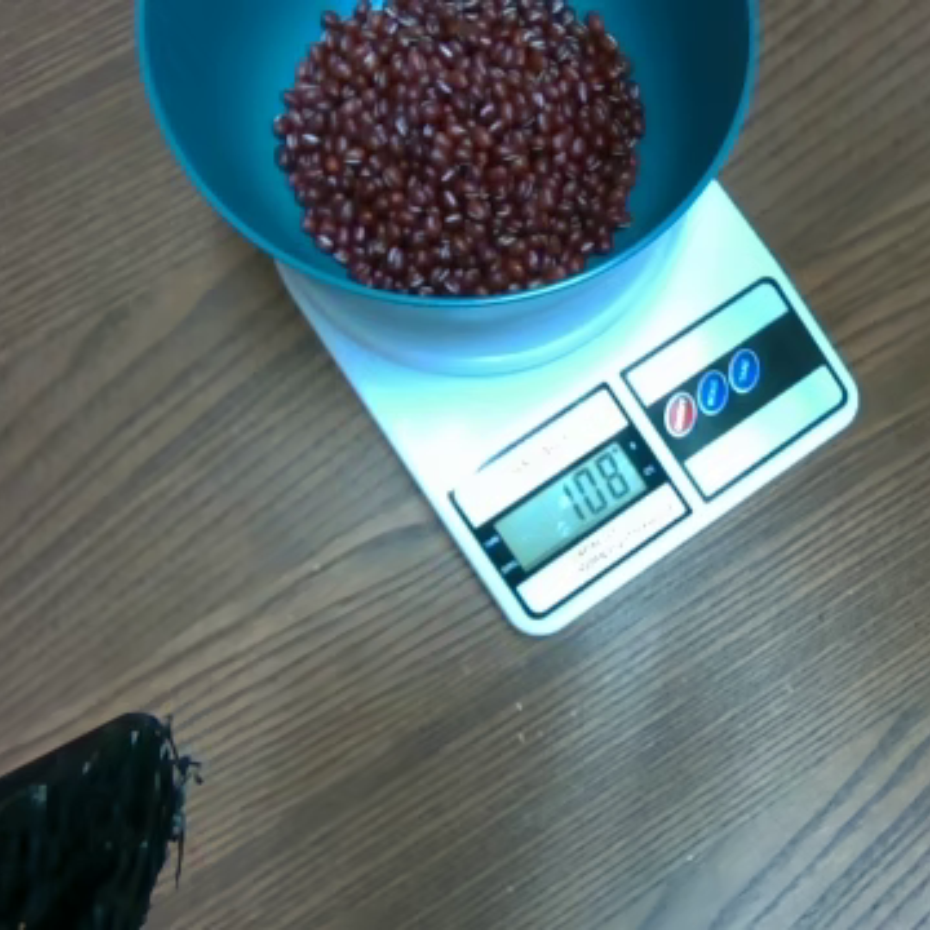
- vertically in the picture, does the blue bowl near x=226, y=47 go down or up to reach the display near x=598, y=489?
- down
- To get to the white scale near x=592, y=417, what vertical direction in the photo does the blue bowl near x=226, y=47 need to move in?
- down
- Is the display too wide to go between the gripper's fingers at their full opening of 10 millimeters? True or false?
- true
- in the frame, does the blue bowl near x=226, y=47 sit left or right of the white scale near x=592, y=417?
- left
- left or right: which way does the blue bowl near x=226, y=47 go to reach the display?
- right
